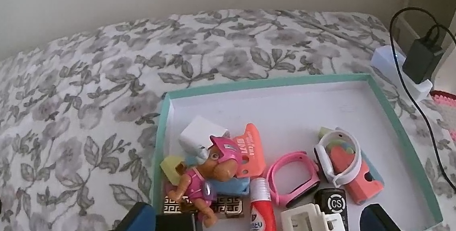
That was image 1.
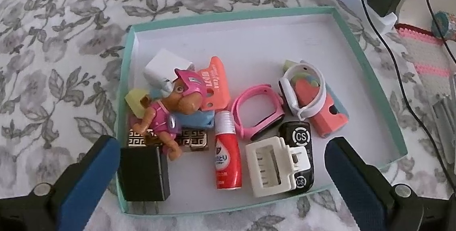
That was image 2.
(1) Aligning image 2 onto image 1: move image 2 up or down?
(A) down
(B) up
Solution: (A) down
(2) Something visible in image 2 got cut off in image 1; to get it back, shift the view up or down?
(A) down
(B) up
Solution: (A) down
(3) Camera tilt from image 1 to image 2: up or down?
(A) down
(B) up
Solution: (A) down
